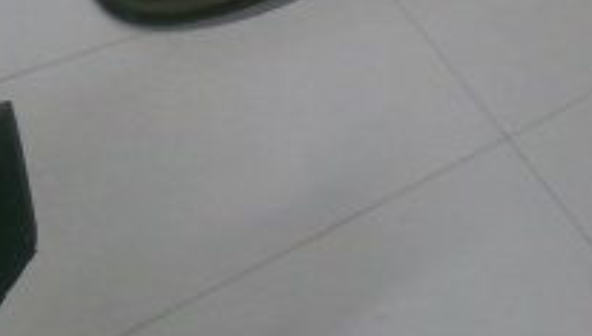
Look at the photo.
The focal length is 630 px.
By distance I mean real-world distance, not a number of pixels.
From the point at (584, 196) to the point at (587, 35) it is 7.7 centimeters.
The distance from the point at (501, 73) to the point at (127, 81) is 13.8 centimeters.
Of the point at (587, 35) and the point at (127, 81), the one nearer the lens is the point at (127, 81).
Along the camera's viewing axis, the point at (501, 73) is 23.8 centimeters out.
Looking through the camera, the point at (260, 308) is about 17.9 centimeters away.
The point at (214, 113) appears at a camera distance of 20.9 centimeters.
